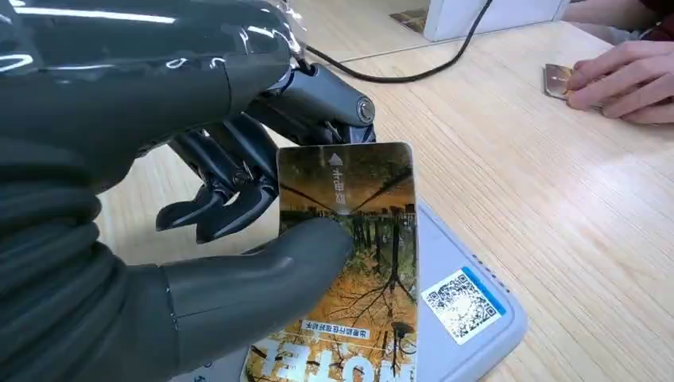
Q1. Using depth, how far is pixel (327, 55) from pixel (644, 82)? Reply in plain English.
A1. The actual distance between pixel (327, 55) and pixel (644, 82) is close to 0.24 meters.

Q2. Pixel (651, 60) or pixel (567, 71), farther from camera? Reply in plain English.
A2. In terms of distance to the camera, between pixel (651, 60) and pixel (567, 71) the larger belongs to pixel (567, 71).

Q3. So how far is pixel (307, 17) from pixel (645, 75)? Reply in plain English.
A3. Pixel (645, 75) lies at a distance from pixel (307, 17) of about 0.28 meters.

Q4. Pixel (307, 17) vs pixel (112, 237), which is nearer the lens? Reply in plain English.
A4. Of pixel (307, 17) and pixel (112, 237), the camera is closer to pixel (112, 237).

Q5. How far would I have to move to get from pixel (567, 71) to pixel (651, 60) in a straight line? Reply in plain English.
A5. Measured in 3D, the distance from pixel (567, 71) to pixel (651, 60) is 0.07 meters.

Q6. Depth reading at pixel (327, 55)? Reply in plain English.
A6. The camera is separated from pixel (327, 55) by 0.28 meters.

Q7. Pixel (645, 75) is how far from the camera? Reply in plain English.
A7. The depth at pixel (645, 75) is 0.24 meters.

